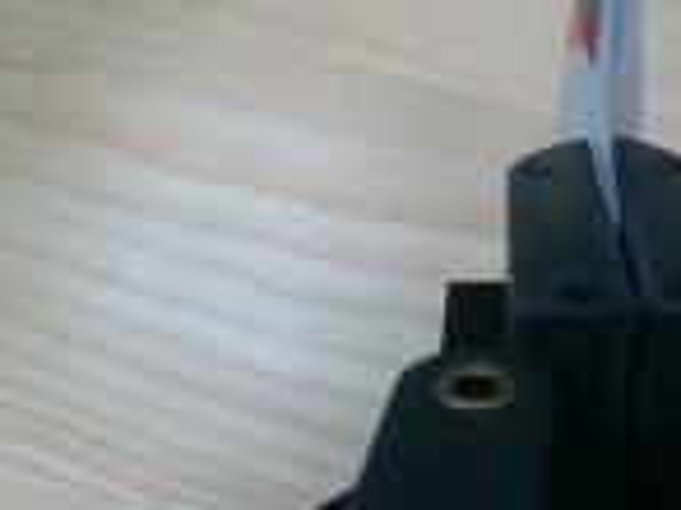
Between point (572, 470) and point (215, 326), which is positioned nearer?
point (572, 470)

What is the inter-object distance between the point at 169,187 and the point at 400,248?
0.051 metres

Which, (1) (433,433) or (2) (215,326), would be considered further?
(2) (215,326)

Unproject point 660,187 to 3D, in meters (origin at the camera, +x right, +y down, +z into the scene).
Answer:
(0.031, -0.007, 0.095)

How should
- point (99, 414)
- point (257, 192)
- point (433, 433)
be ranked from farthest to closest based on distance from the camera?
point (257, 192)
point (99, 414)
point (433, 433)

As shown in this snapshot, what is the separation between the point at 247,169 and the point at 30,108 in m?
0.053

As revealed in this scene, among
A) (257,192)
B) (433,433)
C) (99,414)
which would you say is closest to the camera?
(433,433)

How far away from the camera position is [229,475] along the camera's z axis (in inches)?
7.39

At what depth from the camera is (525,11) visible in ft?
0.778

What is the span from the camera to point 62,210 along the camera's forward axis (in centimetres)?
22.0

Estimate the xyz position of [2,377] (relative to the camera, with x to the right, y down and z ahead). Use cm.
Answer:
(-6.2, 2.2, 20.2)

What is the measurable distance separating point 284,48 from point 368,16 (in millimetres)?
22

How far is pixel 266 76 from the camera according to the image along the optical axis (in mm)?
234

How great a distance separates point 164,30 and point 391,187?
7.1 centimetres

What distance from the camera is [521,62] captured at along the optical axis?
0.229m

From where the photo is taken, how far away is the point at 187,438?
7.55 inches

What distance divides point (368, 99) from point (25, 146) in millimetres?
75

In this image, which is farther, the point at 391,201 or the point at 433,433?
the point at 391,201

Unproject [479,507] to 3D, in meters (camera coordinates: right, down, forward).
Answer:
(0.009, 0.015, 0.062)

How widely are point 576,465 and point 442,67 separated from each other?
0.535ft

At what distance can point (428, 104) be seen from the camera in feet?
0.740

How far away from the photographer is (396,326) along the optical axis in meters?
0.199

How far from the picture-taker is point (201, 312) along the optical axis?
205 millimetres
